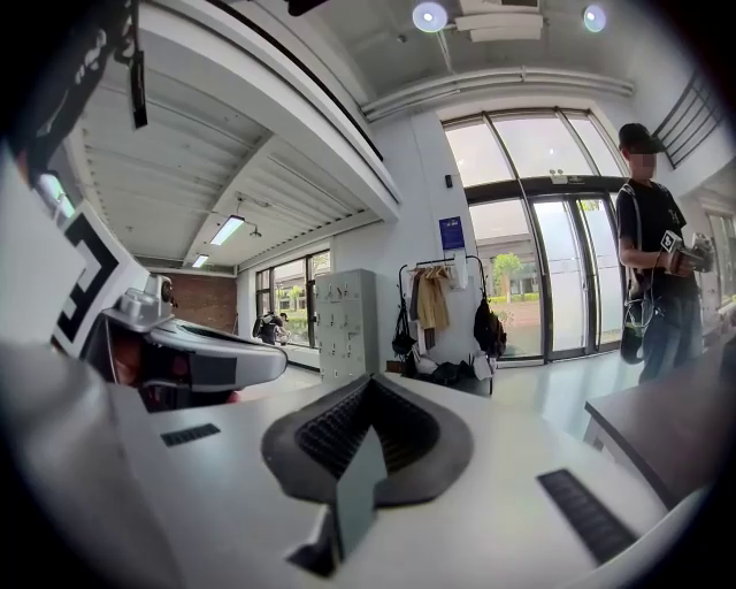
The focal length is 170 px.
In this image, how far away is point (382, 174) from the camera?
6.600 feet

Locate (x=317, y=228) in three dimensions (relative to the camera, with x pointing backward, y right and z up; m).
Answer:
(-3.430, -1.101, 1.251)

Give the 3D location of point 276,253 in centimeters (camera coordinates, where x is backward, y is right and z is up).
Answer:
(-419.1, -247.0, 91.3)

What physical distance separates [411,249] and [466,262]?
82.8cm

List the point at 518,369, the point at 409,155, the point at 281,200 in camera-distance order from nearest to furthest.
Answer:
1. the point at 518,369
2. the point at 281,200
3. the point at 409,155

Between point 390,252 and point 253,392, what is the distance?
330.7 cm

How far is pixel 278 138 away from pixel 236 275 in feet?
20.202

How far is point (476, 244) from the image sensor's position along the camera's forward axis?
2.254 m

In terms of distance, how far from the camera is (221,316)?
5.047 metres

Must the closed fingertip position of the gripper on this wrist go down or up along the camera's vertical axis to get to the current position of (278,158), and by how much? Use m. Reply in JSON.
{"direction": "up", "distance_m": 1.479}

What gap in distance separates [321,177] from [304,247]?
219.0 centimetres

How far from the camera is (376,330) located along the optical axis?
2.659 metres

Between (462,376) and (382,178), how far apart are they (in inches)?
108.21

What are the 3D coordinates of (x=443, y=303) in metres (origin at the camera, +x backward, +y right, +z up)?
(-2.200, 0.956, -0.193)

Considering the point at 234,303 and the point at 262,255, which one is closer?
the point at 262,255

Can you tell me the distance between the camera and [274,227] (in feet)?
10.185

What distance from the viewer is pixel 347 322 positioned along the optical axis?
2.474m

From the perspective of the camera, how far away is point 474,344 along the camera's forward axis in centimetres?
200.0

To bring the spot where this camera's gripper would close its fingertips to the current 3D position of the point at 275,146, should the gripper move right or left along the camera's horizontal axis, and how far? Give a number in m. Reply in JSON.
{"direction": "left", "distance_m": 0.835}

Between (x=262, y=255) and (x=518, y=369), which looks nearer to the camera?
(x=518, y=369)

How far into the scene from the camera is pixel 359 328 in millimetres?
2379

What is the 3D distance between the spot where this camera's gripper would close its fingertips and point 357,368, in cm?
252.8

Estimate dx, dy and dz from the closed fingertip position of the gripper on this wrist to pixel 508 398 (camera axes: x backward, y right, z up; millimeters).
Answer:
(-1211, 1405, -1065)

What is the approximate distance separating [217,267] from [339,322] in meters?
5.659

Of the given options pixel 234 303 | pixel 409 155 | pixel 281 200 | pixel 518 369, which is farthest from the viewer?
pixel 234 303

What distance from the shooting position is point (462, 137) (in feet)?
7.939

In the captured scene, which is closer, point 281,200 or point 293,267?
point 281,200
